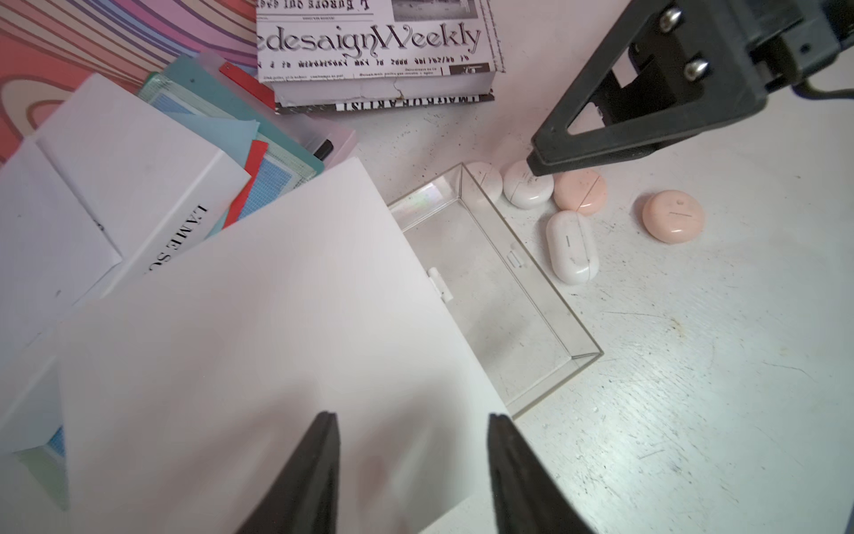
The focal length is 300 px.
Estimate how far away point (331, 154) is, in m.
0.32
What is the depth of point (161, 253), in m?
0.25
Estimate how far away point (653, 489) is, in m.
0.22
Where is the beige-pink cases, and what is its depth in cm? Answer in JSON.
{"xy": [673, 216], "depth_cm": 27.1}
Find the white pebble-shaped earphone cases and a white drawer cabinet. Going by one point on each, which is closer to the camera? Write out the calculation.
White pebble-shaped earphone cases: pixel (572, 247), depth ≈ 26.7 cm
White drawer cabinet: pixel (277, 346), depth ≈ 13.2 cm
Comparison: 13.2 < 26.7
Closer to the camera: white drawer cabinet
